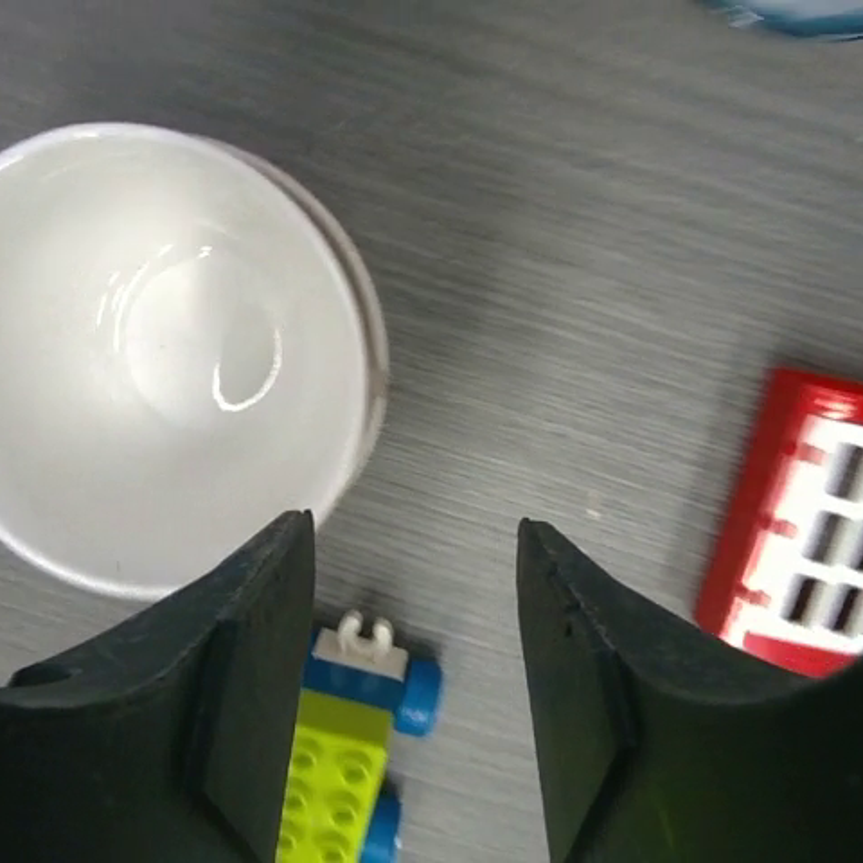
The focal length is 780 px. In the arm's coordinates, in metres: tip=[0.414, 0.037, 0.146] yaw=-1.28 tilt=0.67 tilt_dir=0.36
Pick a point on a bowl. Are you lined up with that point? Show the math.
Bowl: at (148, 351)
Where the gripper would land if lowered vertically: (438, 415)
Gap right in the image ≈ -0.088 m
Gap up in the image ≈ 0.025 m
Image right, in the arm's axes = (cos(yaw), sin(yaw)) = (cos(-1.28), sin(-1.28)) = (0.287, -0.958)
Image up, in the arm's axes = (-sin(yaw), cos(yaw)) = (0.958, 0.287)
Move = gap right · image right + gap up · image up = -0.088 · (0.287, -0.958) + 0.025 · (0.958, 0.287) = (-0.001, 0.091) m
Goal = tip + move = (0.414, 0.037) + (-0.001, 0.091) = (0.413, 0.128) m
Distance to move = √((-0.001)² + 0.091²) = 0.091 m
Lined up (within 0.02 m)? 0.091 ≥ 0.02, so no
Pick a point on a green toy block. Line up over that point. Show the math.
Green toy block: at (338, 759)
Where the gripper would land if lowered vertically: (438, 415)
Gap right in the image ≈ -0.027 m
Gap up in the image ≈ -0.095 m
Image right, in the arm's axes = (cos(yaw), sin(yaw)) = (cos(-1.28), sin(-1.28)) = (0.287, -0.958)
Image up, in the arm's axes = (-sin(yaw), cos(yaw)) = (0.958, 0.287)
Move = gap right · image right + gap up · image up = -0.027 · (0.287, -0.958) + (-0.095) · (0.958, 0.287) = (-0.099, -0.001) m
Goal = tip + move = (0.414, 0.037) + (-0.099, -0.001) = (0.315, 0.036) m
Distance to move = √((-0.099)² + (-0.001)²) = 0.099 m
Lined up before moving (within 0.02 m)? 0.099 ≥ 0.02, so no
